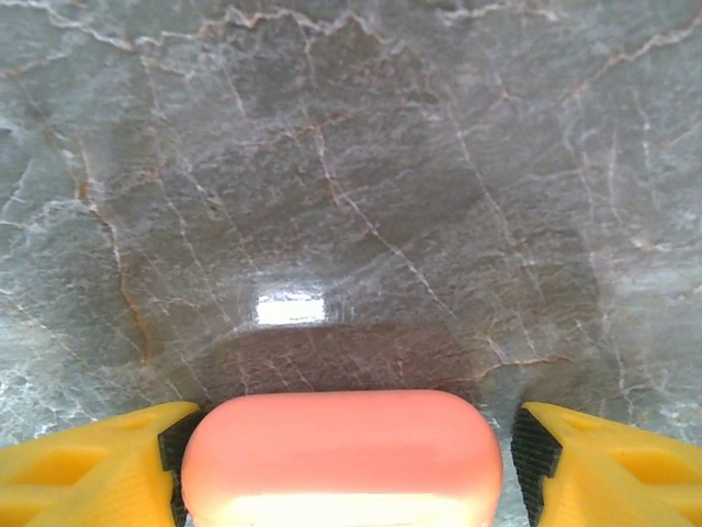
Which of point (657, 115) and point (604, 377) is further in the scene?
point (604, 377)

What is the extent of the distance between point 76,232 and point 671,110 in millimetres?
96

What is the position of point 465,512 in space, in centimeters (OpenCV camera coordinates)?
(1.9, 4.3, 7.2)

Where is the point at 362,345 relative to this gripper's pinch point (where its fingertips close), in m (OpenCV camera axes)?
(0.001, -0.019, -0.011)

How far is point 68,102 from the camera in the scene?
62 mm

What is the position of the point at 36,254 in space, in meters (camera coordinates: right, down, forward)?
(-0.055, -0.001, 0.073)

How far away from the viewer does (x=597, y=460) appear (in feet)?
0.214

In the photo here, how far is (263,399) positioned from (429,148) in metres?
0.055

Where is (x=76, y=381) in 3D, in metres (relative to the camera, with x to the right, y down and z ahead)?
(-0.057, 0.025, 0.087)

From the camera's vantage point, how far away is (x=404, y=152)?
65mm

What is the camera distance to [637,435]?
0.073 m

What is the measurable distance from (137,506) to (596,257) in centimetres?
8.6

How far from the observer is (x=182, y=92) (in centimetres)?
6.1

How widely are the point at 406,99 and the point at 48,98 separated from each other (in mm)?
52

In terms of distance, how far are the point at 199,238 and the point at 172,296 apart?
0.044 feet

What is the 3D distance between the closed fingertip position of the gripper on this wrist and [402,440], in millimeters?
22

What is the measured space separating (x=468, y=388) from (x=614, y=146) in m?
0.052

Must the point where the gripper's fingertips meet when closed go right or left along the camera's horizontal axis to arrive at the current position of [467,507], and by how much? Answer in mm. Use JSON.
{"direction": "right", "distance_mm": 19}

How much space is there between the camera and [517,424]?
0.297 feet

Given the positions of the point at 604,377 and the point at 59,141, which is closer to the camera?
the point at 59,141

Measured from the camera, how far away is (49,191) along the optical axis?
68mm

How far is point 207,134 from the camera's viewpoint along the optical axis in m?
0.064

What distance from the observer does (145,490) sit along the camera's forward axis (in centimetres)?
7.0
